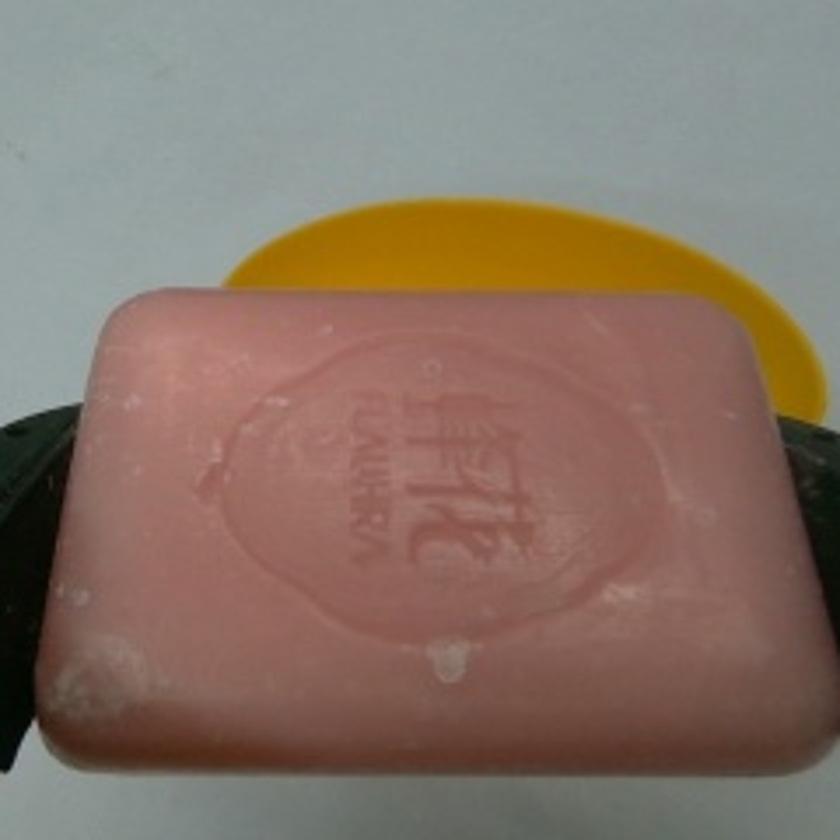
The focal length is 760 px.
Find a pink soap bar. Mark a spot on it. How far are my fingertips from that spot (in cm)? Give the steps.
Where the fingertips would meet: pixel (405, 463), depth ≈ 11.2 cm
Pink soap bar: pixel (435, 554), depth ≈ 7.1 cm
Ahead = object depth - fingertip depth = 7.1 - 11.2 = -4.1 cm
Right of the fingertips ≈ 0.0 cm
Down from the fingertips ≈ 0.6 cm
Straight-line distance = √(ahead² + right² + down²) = √((-4.1)² + 0.0² + 0.6²) = 4.1 cm
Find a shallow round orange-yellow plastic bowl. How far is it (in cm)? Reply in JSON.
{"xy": [425, 243], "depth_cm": 18.7}
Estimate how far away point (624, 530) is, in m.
0.073
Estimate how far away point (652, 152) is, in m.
0.254
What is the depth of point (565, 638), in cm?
6.8
